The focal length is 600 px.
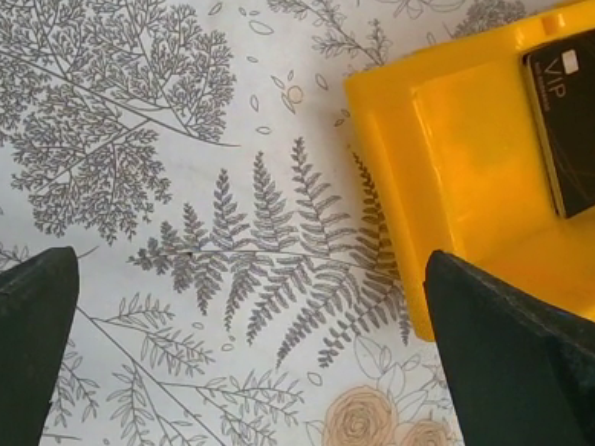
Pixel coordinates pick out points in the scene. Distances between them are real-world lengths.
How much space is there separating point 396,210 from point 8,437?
17.6 cm

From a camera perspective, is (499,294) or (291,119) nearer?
(499,294)

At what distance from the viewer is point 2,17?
210mm

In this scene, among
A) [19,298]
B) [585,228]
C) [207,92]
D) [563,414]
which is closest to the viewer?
[563,414]

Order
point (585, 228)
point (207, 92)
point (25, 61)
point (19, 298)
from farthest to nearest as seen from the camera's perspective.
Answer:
1. point (585, 228)
2. point (207, 92)
3. point (25, 61)
4. point (19, 298)

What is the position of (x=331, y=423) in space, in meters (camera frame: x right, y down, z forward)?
(0.015, 0.094, 0.287)

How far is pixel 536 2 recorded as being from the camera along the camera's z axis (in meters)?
0.310

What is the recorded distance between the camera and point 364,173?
0.279 meters

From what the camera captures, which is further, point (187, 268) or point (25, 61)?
point (187, 268)

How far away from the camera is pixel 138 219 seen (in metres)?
0.239

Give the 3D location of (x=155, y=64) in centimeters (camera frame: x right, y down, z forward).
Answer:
(-5.7, -6.4, 23.5)

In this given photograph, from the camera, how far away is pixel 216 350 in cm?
25.9

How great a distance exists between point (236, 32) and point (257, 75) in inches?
0.78

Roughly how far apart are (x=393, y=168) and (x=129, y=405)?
0.146 m

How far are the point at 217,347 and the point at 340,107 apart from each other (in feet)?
0.391

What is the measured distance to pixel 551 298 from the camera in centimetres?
25.5

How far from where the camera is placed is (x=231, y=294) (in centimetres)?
25.9

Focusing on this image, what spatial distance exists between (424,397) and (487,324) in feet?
0.673

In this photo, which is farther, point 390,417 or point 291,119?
point 390,417

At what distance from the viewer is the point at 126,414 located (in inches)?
9.69

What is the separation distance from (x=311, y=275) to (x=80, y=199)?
0.349ft

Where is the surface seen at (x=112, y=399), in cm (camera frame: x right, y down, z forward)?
(-7.6, 7.2, 24.3)

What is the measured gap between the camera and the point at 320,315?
278mm
